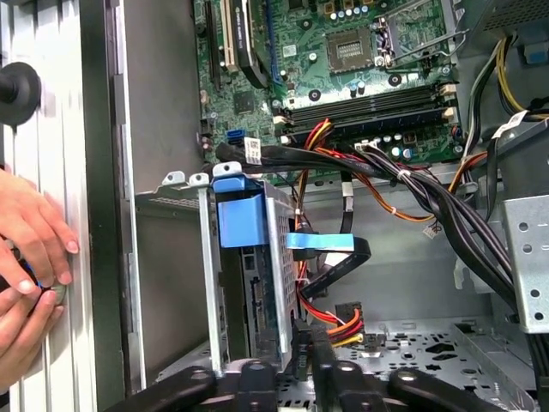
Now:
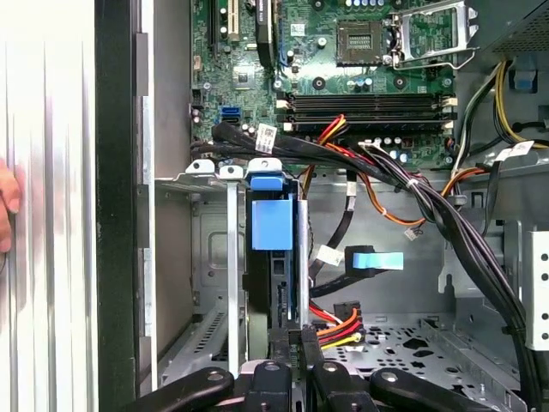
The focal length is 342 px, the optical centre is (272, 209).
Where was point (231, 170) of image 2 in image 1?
[198, 177]
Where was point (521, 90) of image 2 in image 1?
[535, 64]
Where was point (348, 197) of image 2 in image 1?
[345, 198]
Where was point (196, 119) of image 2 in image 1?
[205, 146]
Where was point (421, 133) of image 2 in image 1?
[424, 126]
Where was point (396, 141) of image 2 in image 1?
[396, 137]
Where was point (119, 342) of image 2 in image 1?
[110, 336]
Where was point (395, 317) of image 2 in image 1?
[425, 323]
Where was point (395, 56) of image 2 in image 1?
[386, 56]
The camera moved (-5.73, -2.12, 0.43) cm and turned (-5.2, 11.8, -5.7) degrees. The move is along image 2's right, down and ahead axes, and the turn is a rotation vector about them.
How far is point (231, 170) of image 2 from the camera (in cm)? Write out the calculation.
Match in image 1: (198, 177)
Lens distortion: small
With the camera's turn undone = (198, 177) rotated by (5.2, -11.8, 5.7) degrees = (124, 130)
Parallax in x = 124 − 231 = -107 px
Pixels from centre = 124 − 272 = -148 px
Depth = (focal length × move right − pixels from centre × move ahead) / parallax = (342 × (-5.73) − (-148) × 0.43) / (-107) = (-1959.66 − (-63.64)) / (-107) = -1896.02 / (-107) = 17.7 cm
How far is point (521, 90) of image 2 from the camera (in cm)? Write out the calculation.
Match in image 1: (535, 64)
Lens distortion: small
With the camera's turn undone = (535, 64) rotated by (5.2, -11.8, 5.7) degrees = (457, 69)
Parallax in x = 457 − 521 = -64 px
Pixels from centre = 457 − 272 = 185 px
Depth = (focal length × move right − pixels from centre × move ahead) / parallax = (342 × (-5.73) − 185 × 0.43) / (-64) = (-1959.66 − 79.55) / (-64) = -2039.21 / (-64) = 31.9 cm
